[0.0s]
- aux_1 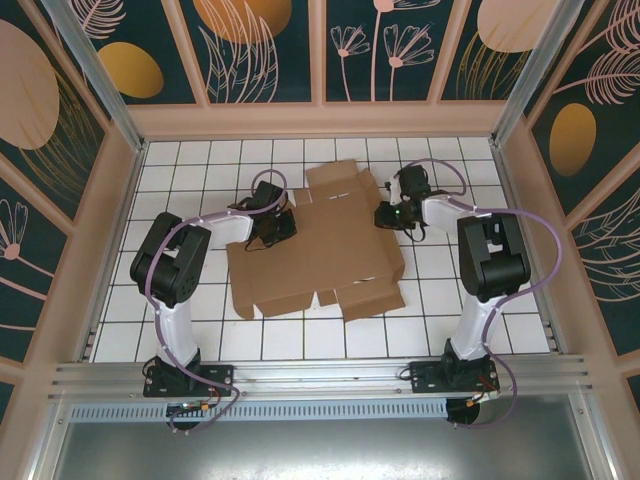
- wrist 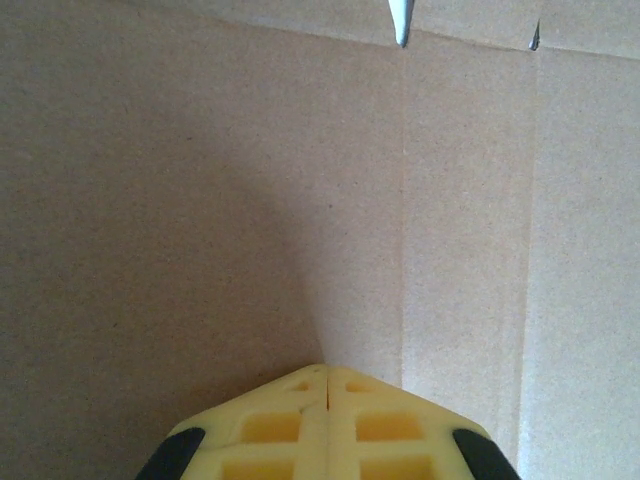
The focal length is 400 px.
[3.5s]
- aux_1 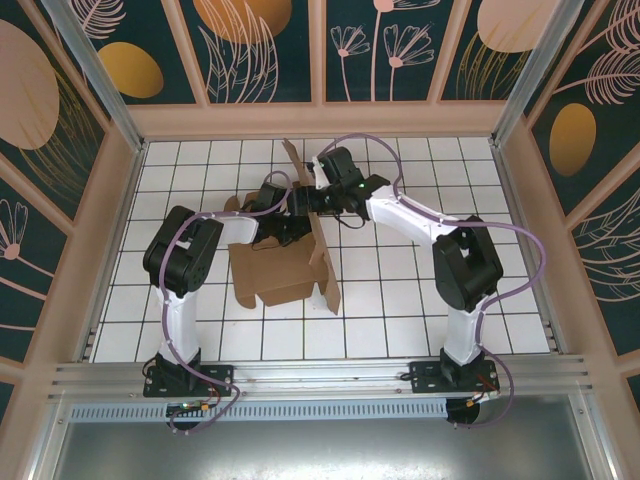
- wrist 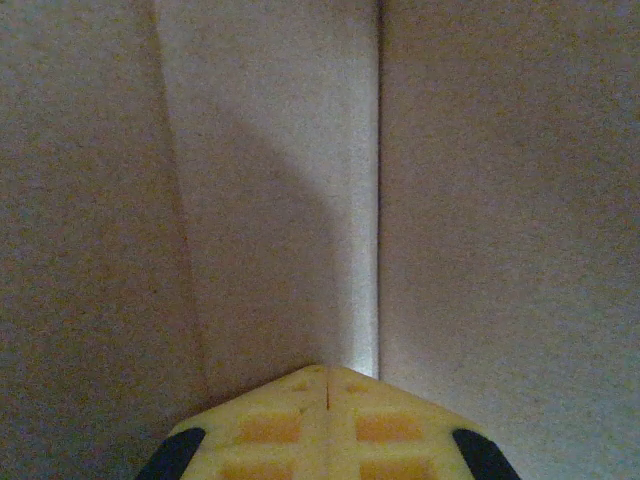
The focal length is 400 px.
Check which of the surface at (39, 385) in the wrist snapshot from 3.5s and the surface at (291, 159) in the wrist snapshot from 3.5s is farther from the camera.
The surface at (291, 159) in the wrist snapshot from 3.5s
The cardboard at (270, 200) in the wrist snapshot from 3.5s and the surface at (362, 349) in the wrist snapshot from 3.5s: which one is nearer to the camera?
The cardboard at (270, 200) in the wrist snapshot from 3.5s
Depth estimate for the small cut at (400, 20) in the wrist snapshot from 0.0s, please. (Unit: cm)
9.7 cm
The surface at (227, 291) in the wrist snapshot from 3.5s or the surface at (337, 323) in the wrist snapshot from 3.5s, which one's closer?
The surface at (227, 291) in the wrist snapshot from 3.5s
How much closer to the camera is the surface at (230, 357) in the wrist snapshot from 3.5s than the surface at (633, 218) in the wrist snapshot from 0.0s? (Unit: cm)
7.1 cm
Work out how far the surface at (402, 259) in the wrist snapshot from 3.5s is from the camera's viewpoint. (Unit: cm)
10.2 cm
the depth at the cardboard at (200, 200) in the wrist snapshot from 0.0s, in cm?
8.1 cm
